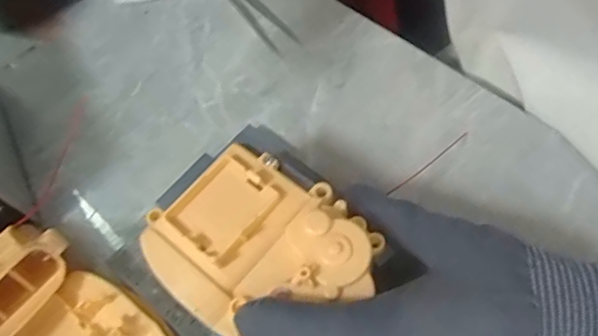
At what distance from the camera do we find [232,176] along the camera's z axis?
0.239m

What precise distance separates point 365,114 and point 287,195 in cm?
10.1

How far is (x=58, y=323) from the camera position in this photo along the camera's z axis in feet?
0.830

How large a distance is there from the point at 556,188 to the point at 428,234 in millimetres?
101

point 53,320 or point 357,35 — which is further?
point 357,35

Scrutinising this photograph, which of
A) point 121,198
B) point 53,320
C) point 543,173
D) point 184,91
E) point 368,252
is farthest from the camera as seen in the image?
point 184,91

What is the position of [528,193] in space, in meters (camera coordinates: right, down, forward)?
(0.121, 0.013, 0.277)

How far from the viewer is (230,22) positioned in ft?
1.194

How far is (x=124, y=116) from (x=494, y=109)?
0.223 m

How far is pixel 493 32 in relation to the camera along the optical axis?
32.5 cm

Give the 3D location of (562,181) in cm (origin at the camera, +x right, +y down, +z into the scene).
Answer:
(14.0, 0.7, 27.7)

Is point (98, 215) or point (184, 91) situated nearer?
point (98, 215)

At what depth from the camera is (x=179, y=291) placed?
22.1 cm

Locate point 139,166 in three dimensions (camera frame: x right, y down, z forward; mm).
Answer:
(-94, -1, 319)

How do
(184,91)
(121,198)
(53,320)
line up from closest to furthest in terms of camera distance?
(53,320) < (121,198) < (184,91)

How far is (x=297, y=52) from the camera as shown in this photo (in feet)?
1.125

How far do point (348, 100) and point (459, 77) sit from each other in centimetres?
6.8

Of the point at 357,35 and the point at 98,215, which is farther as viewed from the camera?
the point at 357,35

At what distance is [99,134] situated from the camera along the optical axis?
333mm

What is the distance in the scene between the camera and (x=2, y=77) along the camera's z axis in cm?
36.7

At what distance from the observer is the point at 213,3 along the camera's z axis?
1.222 feet

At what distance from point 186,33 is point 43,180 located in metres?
0.131
